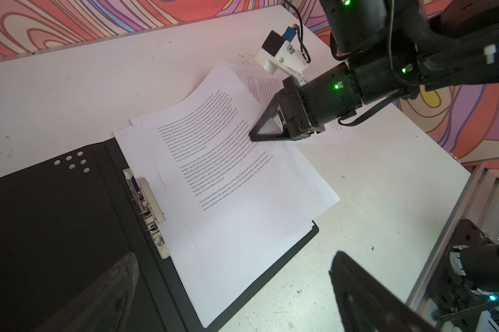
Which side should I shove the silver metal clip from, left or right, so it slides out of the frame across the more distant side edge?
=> left
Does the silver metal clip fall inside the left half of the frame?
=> yes
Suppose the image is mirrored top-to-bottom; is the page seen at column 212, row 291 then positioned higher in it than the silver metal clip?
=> yes
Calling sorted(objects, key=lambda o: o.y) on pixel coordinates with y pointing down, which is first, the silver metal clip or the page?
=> the silver metal clip
